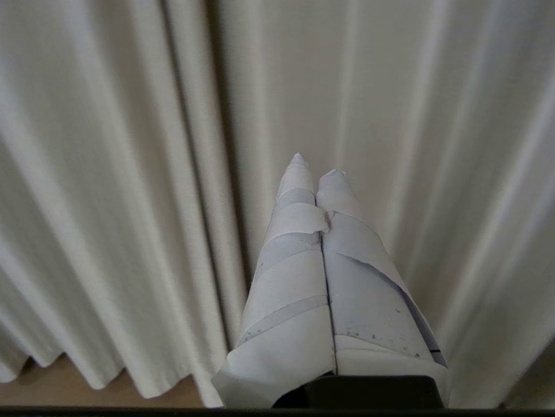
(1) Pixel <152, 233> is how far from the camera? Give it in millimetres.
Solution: 609 mm
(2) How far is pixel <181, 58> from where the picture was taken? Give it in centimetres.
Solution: 48.2 cm
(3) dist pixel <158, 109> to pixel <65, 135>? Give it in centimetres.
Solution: 17.9 cm
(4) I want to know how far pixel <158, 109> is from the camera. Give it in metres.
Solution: 0.513 m
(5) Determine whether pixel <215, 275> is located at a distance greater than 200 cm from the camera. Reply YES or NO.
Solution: NO
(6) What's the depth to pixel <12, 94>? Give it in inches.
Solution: 20.3 in
